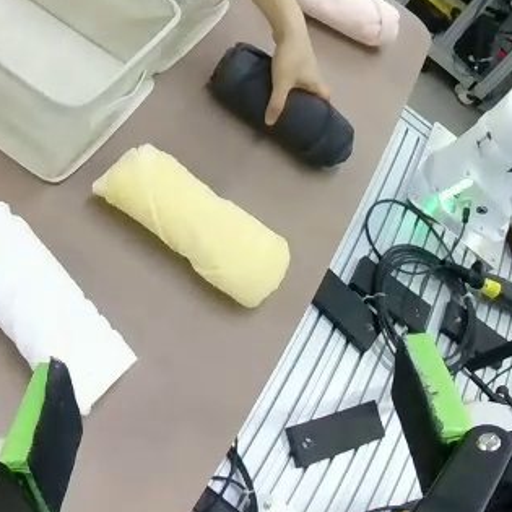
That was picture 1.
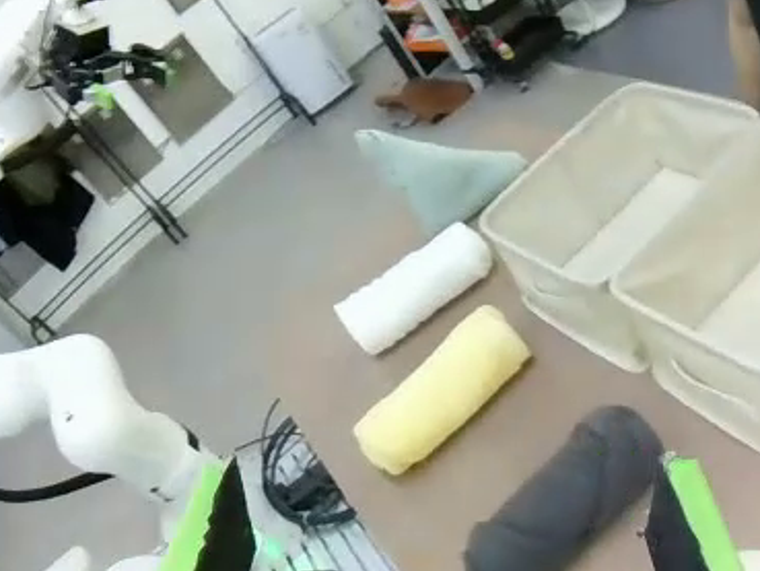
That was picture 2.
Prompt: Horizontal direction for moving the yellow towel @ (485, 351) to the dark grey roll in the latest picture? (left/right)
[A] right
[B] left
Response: A

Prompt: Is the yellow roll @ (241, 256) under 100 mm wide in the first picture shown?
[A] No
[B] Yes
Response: B

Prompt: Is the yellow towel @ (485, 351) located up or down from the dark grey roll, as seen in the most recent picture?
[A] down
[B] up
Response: B

